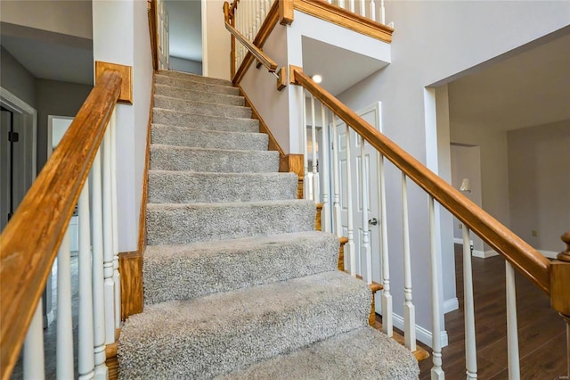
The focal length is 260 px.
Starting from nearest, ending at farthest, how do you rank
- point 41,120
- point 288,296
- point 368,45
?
1. point 288,296
2. point 368,45
3. point 41,120

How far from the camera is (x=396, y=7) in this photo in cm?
219

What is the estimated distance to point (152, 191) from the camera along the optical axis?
4.77 feet

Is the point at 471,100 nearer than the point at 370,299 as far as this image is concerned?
No

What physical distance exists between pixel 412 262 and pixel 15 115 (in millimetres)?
3731

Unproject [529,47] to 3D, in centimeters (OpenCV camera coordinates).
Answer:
(136, -79, 144)

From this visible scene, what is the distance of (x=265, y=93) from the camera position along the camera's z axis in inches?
89.4

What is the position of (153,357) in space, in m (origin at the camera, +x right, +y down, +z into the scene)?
(-0.41, 0.52, 0.81)

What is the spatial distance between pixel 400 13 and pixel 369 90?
0.63 metres

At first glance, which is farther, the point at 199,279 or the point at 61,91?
the point at 61,91

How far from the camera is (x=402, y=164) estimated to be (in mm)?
1042

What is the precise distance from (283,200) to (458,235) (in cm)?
524

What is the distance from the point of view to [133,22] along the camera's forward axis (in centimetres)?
106

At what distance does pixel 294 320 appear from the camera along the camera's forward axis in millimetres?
1008

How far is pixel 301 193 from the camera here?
1.82 meters

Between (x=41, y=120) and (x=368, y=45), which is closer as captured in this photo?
(x=368, y=45)

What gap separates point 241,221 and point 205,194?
0.31 meters

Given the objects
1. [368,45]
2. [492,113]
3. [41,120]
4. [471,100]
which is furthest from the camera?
[492,113]

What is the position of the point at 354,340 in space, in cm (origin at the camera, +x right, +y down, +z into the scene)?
(29, 62, 107)

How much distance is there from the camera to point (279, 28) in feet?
6.44

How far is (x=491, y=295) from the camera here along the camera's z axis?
115 inches

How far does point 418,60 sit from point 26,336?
2469mm

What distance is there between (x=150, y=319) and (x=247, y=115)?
6.82ft
